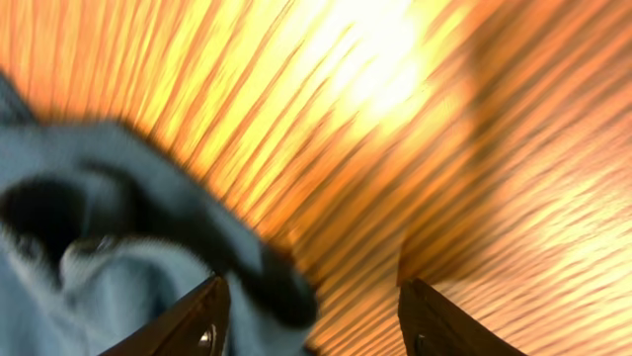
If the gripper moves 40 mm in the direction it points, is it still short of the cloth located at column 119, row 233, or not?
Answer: No.
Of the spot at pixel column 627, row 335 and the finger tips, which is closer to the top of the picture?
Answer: The finger tips.
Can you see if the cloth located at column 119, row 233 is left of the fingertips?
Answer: Yes.
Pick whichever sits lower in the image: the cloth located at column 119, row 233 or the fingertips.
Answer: The fingertips.
